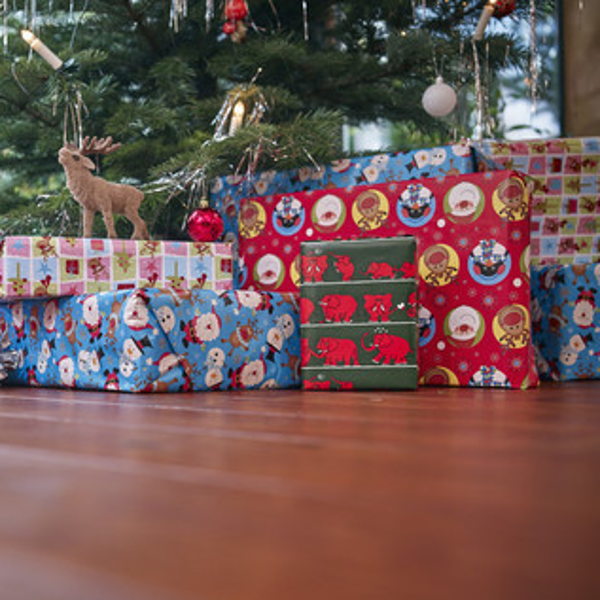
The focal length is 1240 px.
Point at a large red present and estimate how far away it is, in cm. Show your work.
Position in the image: (447, 262)
Opposite edges: (243, 201), (527, 303)
Span in pixels = sqrt((527 - 243)**2 + (303 - 201)**2) = 302 px
True span ~ 32.4 cm
Distance = focal length * true span / span in pixels = 1240 * 32.4 / 302 = 133.0 cm
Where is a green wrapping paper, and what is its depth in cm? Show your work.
Position in the image: (360, 315)
Opposite edges: (356, 388), (364, 239)
Span in pixels = sqrt((364 - 356)**2 + (388 - 239)**2) = 149 px
True span ~ 15.6 cm
Distance = focal length * true span / span in pixels = 1240 * 15.6 / 149 = 129.8 cm
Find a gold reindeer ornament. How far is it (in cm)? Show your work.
Position in the image: (101, 188)
Opposite edges: (69, 142), (141, 239)
Span in pixels = sqrt((141 - 69)**2 + (239 - 142)**2) = 121 px
True span ~ 14.0 cm
Distance = focal length * true span / span in pixels = 1240 * 14.0 / 121 = 143.5 cm
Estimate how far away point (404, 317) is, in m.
1.280
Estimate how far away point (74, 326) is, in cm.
133.8
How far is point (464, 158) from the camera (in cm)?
145.4
